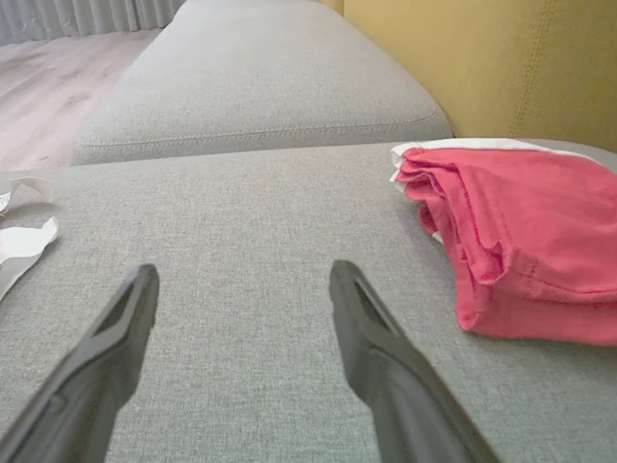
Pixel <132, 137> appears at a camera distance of 54.9 cm.
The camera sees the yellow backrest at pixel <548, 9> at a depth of 48.9 cm.
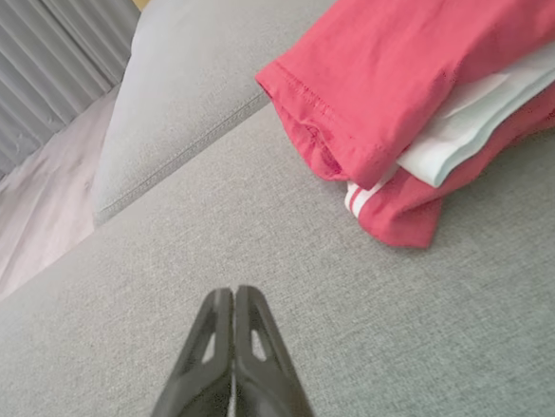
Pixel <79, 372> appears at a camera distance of 26.4 cm.
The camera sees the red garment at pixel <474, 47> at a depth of 18.9 cm.
